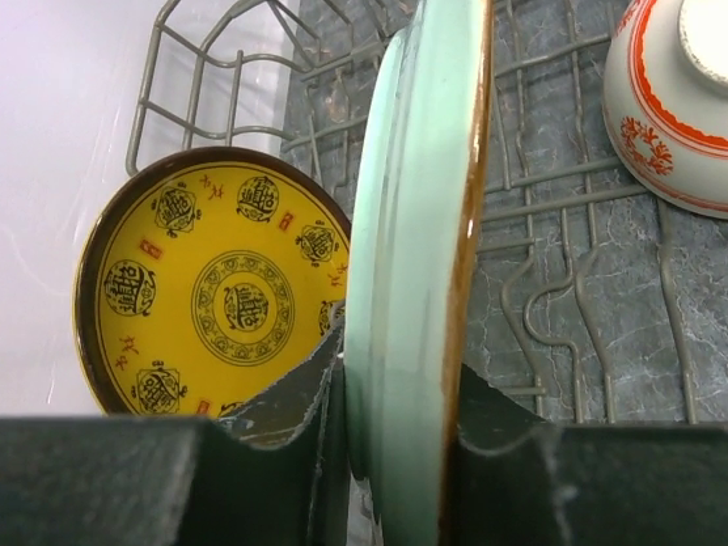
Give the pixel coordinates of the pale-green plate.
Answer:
(417, 275)

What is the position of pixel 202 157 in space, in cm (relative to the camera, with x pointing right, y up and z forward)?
(-7.2, 5.1, 23.1)

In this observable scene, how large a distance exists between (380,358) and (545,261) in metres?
0.180

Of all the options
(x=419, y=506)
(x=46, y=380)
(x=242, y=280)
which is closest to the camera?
(x=419, y=506)

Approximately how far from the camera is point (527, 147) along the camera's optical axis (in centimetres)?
26.0

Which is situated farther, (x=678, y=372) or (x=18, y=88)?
(x=18, y=88)

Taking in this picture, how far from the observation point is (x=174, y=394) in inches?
8.49

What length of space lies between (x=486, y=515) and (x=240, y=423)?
0.043m

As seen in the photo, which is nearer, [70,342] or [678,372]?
[678,372]

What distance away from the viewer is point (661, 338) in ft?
0.667

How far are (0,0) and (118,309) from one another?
193 mm

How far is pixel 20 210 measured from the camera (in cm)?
26.9

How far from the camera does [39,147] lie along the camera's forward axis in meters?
0.280

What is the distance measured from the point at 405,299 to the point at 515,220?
0.633 feet

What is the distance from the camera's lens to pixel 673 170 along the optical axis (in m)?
0.183

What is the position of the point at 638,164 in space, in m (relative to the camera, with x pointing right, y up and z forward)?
(0.110, 0.044, 0.198)

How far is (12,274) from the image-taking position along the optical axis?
0.864ft

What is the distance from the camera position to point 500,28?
0.944 ft
